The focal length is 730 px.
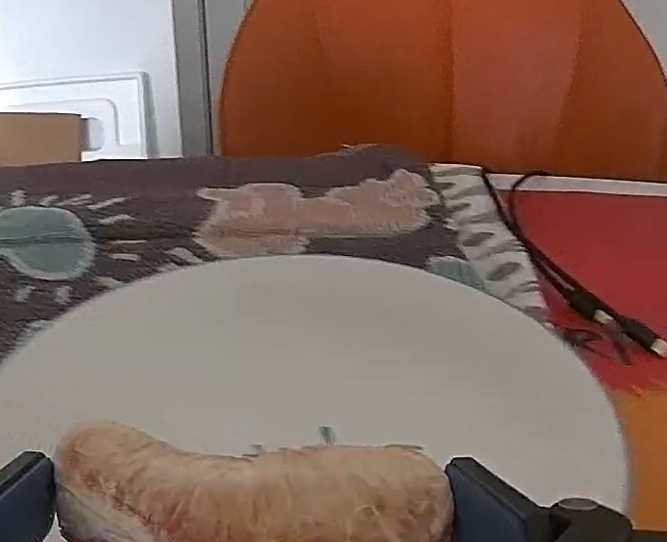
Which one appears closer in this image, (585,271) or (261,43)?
(585,271)

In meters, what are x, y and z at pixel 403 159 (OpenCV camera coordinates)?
(0.050, -0.079, 0.512)

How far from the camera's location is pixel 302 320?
0.296m

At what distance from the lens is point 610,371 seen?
1.044ft

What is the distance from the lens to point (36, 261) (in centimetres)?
38.3

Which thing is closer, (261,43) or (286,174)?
(286,174)

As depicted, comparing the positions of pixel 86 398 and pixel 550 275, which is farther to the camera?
pixel 550 275

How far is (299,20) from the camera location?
0.717m

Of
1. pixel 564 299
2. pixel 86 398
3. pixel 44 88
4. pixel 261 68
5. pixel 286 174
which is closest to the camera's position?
pixel 86 398

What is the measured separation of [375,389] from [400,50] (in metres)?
0.556

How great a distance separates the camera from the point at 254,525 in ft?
0.369

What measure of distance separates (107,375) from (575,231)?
0.307 meters

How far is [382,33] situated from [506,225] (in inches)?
15.73

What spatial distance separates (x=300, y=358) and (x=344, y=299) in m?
0.031

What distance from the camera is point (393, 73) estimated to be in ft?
2.476

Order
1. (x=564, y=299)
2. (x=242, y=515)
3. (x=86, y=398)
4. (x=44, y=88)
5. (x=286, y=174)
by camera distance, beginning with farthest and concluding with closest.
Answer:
(x=44, y=88)
(x=286, y=174)
(x=564, y=299)
(x=86, y=398)
(x=242, y=515)

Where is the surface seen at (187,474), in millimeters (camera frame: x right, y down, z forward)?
(-25, 35, 120)

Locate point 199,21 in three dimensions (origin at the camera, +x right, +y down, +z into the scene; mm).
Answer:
(-304, -587, 1623)

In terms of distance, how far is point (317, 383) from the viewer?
28.0cm

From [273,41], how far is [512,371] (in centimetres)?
53.7

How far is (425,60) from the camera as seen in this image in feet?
2.502

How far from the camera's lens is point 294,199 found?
458 millimetres

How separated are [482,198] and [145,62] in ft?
4.578
